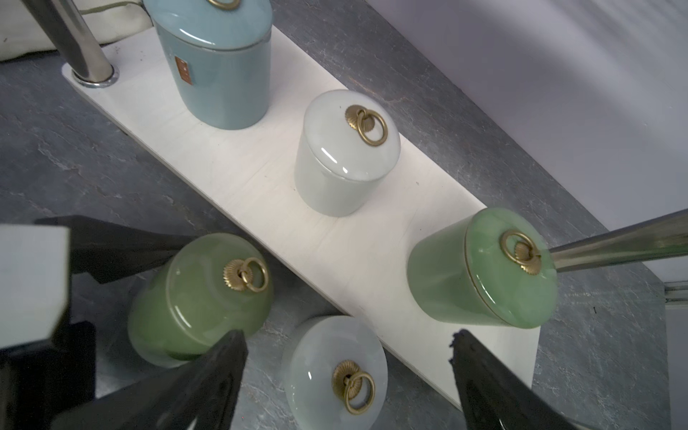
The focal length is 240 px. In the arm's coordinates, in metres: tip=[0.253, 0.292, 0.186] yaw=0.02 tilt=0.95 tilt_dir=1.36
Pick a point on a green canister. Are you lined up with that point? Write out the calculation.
Green canister: pixel (484, 271)
Going straight down, the gripper lands at: (307, 339)
Error right in the image: about 0.102 m
Error up in the image: about 0.040 m
Image right, in the arm's axes = (cos(yaw), sin(yaw)) = (cos(0.02), sin(0.02)) = (1.000, 0.020)
Image up, in the arm's axes = (-sin(yaw), cos(yaw)) = (-0.020, 1.000)
Move = error right * image right + error up * image up = 0.102 * (1.000, 0.020) + 0.040 * (-0.020, 1.000) = (0.101, 0.042) m
Goal = tip + move = (0.253, 0.292) + (0.101, 0.042) = (0.354, 0.334) m
Length of the move = sqrt(0.101^2 + 0.042^2) = 0.109 m
Lined up (within 0.02 m)? 0.109 >= 0.02, so no
